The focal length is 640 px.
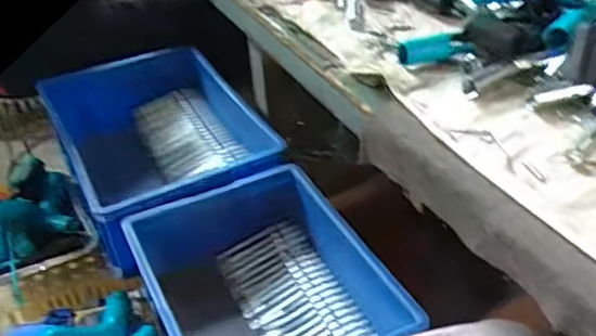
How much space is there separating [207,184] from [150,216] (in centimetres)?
8.6

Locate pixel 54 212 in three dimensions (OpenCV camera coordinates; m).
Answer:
(-0.391, 0.072, 1.022)

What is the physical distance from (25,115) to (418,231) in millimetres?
1111

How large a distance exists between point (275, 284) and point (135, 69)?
0.457 m

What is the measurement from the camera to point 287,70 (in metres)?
0.799

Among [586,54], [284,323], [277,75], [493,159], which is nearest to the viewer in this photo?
[493,159]

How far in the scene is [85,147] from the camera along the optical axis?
3.632ft

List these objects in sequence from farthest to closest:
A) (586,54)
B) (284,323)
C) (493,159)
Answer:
(284,323), (586,54), (493,159)

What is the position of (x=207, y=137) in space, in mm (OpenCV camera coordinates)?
(-147, -50, 1035)

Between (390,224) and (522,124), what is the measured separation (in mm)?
438

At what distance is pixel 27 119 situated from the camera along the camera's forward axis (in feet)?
5.424

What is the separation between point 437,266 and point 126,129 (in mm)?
578

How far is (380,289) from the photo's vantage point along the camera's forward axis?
80.1cm

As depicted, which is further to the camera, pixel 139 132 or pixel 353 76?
pixel 139 132

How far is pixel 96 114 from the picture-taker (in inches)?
42.65

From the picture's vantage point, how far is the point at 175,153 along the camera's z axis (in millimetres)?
1040

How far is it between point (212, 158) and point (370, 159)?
389 millimetres

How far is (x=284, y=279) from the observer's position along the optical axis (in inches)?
33.96

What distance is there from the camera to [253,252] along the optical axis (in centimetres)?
90.0

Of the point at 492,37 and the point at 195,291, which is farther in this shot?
the point at 195,291

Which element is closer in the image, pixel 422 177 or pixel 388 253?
pixel 422 177

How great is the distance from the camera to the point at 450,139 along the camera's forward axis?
2.071ft

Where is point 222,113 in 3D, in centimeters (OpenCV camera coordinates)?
(-12.4, -9.0, 104.9)
